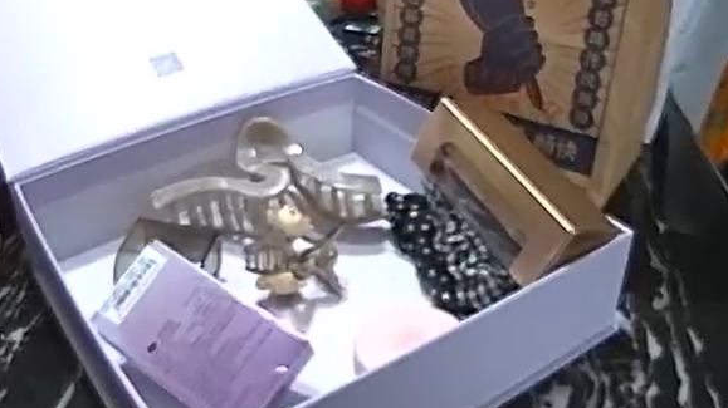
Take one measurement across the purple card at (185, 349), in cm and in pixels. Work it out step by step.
True span ≈ 5.0 cm
Edge pixels: (154, 385), (234, 295)
Span in the image = sqrt((234 - 154)^2 + (385 - 295)^2) = 120 px
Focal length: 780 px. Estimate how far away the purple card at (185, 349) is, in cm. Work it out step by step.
Depth = focal length * true span / span in the image = 780 * 5.0 / 120 = 32.5 cm
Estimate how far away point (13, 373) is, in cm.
32.8
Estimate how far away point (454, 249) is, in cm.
35.9
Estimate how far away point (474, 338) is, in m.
0.295
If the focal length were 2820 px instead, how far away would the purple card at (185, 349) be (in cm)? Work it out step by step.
Depth = focal length * true span / span in the image = 2820 * 5.0 / 120 = 117.5 cm
